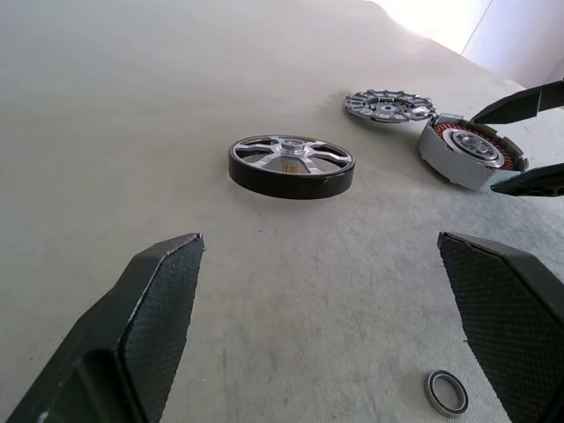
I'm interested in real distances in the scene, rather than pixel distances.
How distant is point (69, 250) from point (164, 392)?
137mm

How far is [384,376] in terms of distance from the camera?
165 millimetres

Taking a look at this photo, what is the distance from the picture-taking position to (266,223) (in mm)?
221

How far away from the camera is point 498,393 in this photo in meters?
0.08

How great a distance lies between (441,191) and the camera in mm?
290

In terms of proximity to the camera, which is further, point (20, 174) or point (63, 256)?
point (20, 174)

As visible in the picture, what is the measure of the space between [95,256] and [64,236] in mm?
23

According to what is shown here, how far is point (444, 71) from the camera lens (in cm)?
54.1

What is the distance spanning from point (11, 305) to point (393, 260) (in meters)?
0.20

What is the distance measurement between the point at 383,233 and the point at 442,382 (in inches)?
3.87

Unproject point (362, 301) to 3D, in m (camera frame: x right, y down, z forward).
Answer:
(0.044, 0.049, 0.193)

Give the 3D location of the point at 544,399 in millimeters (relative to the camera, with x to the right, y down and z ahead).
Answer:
(48, 34, 63)

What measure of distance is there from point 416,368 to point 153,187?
0.19 meters

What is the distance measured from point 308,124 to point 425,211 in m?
0.13

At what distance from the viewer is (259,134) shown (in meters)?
0.29

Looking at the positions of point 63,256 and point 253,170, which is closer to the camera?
point 63,256

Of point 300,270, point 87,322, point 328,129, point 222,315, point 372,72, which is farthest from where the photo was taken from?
point 372,72

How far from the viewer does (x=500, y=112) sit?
11.53 inches

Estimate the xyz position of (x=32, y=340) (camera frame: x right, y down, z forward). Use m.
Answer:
(-0.108, 0.054, 0.144)

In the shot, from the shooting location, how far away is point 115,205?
20.6cm

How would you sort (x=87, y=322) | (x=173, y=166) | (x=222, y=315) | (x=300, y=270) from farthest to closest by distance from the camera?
1. (x=173, y=166)
2. (x=300, y=270)
3. (x=222, y=315)
4. (x=87, y=322)

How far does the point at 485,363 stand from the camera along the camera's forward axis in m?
0.08

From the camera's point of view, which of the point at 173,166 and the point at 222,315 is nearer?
the point at 222,315
